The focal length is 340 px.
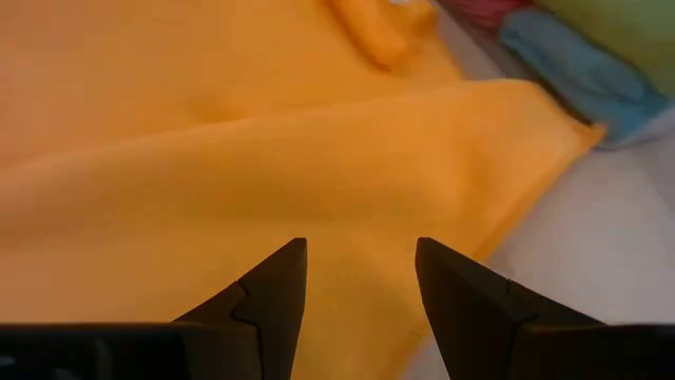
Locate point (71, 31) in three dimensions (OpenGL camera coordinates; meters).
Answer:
(-0.140, 0.086, -0.181)

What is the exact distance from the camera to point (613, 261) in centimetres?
15.9

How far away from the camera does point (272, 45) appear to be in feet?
0.67

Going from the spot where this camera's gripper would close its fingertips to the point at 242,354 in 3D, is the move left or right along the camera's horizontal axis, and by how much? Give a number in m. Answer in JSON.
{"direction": "left", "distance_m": 0.024}

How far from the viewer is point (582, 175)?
0.19m

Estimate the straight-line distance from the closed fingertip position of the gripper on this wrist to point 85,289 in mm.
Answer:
100

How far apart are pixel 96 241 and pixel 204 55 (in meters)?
0.11

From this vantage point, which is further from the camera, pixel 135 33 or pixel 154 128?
pixel 135 33

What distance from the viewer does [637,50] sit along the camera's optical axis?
0.541ft

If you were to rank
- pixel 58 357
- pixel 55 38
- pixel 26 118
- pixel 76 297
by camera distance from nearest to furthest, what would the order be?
1. pixel 58 357
2. pixel 76 297
3. pixel 26 118
4. pixel 55 38

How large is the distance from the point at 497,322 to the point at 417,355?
0.07 m

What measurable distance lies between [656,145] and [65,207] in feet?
1.02

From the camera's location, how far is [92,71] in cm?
16.9

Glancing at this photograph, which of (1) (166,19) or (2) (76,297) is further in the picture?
(1) (166,19)

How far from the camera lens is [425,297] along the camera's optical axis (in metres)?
0.10

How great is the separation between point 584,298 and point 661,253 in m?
0.06

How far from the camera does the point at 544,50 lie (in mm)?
201

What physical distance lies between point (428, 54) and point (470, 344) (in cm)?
19.1

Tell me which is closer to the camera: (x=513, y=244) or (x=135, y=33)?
(x=513, y=244)

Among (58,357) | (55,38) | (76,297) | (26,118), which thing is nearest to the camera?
(58,357)

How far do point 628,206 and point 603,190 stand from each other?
0.53 inches

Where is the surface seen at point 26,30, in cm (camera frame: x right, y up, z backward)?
(-16.0, 8.4, -17.7)

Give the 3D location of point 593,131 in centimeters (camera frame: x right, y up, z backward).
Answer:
(14.7, 3.4, -19.3)

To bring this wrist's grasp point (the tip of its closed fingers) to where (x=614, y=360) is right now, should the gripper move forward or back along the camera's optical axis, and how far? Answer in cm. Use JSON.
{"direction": "back", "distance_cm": 6.8}

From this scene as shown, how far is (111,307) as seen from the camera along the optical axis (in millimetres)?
118

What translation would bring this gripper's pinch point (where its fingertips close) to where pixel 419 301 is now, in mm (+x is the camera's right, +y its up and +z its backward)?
(23, -25, -27)

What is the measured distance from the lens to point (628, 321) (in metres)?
0.14
